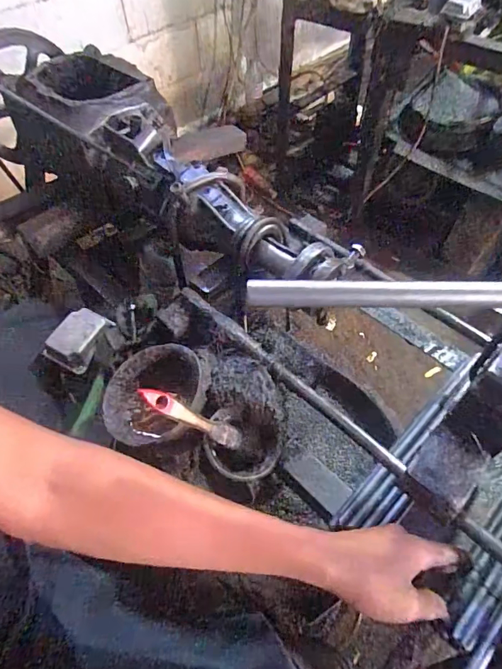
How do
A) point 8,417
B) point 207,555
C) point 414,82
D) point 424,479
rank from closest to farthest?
point 8,417, point 207,555, point 424,479, point 414,82

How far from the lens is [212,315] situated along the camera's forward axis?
21.51 inches

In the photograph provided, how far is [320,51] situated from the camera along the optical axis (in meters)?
2.389

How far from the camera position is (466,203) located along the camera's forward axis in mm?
1401

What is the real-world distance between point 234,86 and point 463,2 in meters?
1.334

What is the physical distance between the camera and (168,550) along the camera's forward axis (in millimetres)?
354

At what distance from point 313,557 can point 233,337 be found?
258 mm

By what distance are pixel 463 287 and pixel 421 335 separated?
36.2 centimetres

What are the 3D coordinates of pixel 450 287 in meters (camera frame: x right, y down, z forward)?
(0.137, -0.032, 0.300)

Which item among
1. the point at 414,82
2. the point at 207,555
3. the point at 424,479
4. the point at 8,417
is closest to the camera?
the point at 8,417

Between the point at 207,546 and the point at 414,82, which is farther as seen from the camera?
the point at 414,82

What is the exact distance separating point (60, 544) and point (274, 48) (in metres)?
2.715

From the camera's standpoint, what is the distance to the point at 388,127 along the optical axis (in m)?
1.467

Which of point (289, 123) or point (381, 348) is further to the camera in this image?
point (289, 123)

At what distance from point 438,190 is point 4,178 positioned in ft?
5.084

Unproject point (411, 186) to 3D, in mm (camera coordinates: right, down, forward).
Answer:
(531, -491, 1451)

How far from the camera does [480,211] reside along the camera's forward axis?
1390 millimetres

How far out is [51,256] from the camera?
0.809 meters

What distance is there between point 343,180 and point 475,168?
1.732 feet

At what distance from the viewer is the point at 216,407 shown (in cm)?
50.9

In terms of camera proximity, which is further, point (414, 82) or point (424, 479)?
point (414, 82)

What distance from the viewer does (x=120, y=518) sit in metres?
0.344

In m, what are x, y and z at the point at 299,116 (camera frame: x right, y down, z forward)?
(0.225, -1.008, 2.024)
